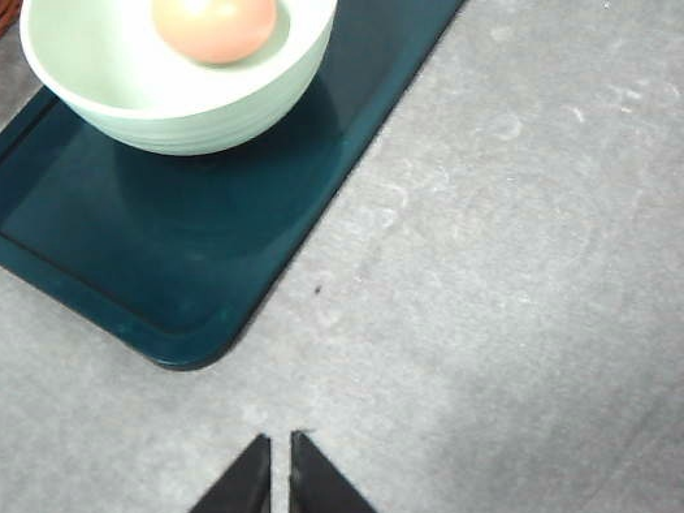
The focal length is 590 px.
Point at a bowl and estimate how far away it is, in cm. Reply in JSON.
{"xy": [99, 52], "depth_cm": 27.2}
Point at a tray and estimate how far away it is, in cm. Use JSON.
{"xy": [165, 248], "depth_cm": 26.5}
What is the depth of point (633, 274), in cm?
23.8
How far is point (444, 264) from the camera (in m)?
0.249
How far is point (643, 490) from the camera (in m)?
0.208
